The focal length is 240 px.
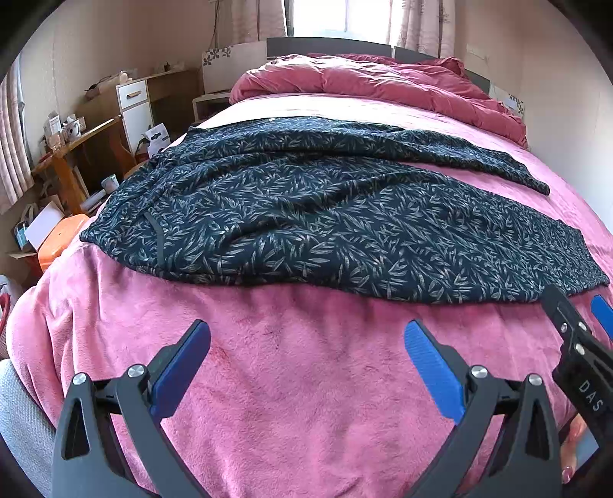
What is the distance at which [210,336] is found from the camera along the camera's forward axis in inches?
4.27

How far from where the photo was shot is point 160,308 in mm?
146

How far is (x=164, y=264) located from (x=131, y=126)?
1.484 meters

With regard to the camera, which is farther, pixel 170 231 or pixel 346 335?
pixel 170 231

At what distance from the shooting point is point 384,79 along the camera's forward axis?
85.7 centimetres

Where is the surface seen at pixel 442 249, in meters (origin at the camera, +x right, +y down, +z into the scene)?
(0.130, -0.008, 0.197)

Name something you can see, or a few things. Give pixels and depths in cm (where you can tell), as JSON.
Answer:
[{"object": "pants", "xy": [306, 214], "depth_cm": 21.7}, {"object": "white cabinet", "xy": [134, 111], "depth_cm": 94.4}, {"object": "wooden desk", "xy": [66, 179]}]

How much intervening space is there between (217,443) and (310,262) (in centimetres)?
13.2

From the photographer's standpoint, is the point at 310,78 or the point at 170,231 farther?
the point at 310,78

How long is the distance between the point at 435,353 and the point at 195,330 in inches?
4.15

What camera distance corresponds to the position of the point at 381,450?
9.5 centimetres

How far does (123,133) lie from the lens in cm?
92.8

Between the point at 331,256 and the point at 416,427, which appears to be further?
the point at 331,256

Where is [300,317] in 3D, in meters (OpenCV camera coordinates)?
(-0.003, 0.039, 0.153)

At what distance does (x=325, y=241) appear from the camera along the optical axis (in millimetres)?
182

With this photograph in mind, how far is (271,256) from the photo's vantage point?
16.1cm

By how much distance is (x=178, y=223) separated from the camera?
0.625 feet

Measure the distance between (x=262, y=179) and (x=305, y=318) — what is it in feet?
0.563
